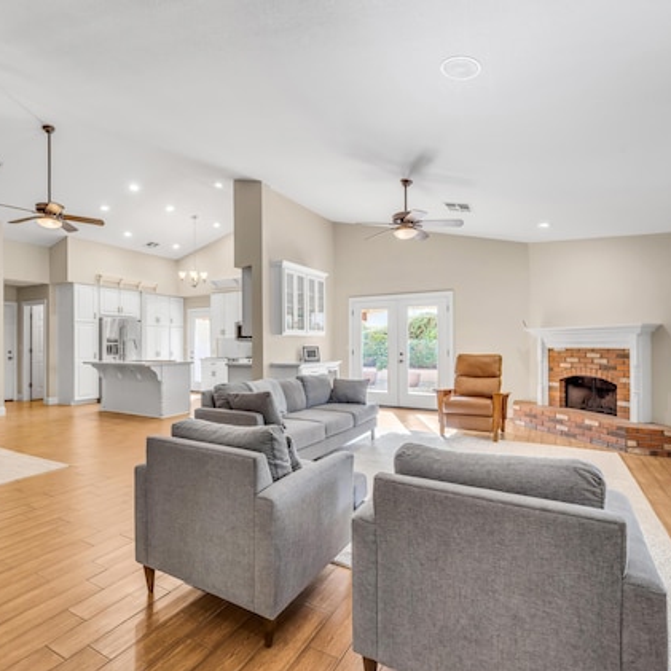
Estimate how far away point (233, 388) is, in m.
3.944
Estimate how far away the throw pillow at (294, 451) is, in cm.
215.2
